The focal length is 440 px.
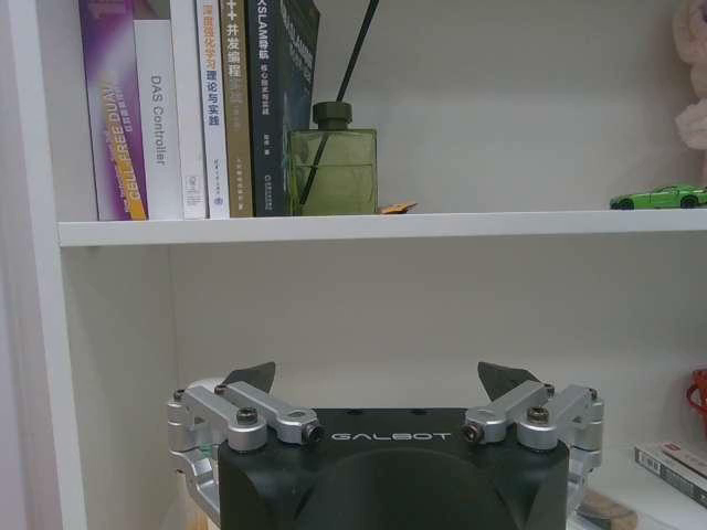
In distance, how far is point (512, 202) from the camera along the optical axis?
0.59 m

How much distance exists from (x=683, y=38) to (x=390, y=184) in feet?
1.33

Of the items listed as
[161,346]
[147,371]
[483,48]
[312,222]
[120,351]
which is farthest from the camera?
[483,48]

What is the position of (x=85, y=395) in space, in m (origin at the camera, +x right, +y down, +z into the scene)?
(-0.219, 0.101, 0.351)

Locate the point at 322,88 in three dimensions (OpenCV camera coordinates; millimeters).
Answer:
(-43, -234, 556)

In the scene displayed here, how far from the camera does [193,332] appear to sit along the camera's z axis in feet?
1.89

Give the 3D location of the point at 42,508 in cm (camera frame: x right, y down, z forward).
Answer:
(-43.1, 32.7, 59.6)

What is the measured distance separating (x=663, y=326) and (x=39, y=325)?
871mm

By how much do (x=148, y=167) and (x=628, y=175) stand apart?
604 mm

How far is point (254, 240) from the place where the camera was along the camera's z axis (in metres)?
0.33

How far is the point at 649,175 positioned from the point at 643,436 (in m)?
0.38

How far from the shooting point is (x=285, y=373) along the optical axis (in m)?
0.59

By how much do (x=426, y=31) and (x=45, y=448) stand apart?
0.75 m

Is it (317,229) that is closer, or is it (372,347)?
(317,229)

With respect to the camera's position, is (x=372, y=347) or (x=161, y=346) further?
(x=372, y=347)

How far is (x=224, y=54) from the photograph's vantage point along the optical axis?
1.202 feet

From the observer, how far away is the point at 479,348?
24.09 inches

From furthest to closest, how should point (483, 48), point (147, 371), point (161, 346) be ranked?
point (483, 48) > point (161, 346) > point (147, 371)

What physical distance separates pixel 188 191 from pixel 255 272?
211mm

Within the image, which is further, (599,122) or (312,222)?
(599,122)

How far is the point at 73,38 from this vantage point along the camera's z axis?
350 millimetres

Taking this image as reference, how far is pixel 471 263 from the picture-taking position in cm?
59.8

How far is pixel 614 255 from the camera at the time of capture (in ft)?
2.02
